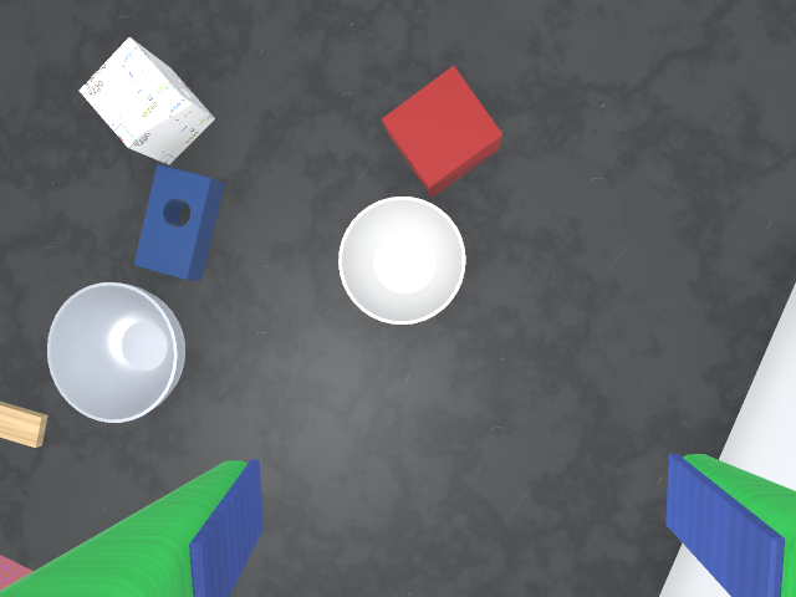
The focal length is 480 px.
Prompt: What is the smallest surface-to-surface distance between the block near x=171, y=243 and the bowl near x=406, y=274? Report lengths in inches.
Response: 5 inches.

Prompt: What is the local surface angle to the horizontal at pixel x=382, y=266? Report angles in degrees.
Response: 0°.

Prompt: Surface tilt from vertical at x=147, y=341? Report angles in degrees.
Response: 90°.

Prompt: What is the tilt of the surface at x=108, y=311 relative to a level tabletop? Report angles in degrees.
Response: 47°.

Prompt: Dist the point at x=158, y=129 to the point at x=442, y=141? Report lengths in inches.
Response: 10 inches.

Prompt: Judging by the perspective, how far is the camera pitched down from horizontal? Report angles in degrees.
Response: 83°.

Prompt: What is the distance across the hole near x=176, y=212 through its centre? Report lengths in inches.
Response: 1 inch.

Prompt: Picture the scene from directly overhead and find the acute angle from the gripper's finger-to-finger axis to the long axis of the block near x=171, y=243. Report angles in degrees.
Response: 74°.

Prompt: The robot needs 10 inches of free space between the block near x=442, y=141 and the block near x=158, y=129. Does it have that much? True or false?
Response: False.

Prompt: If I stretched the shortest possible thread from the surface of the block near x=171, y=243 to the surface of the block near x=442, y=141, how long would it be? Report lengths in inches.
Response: 7 inches.

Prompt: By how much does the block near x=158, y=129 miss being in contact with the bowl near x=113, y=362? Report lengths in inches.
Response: 5 inches.

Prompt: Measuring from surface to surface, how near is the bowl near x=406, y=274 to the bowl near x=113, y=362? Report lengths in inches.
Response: 6 inches.

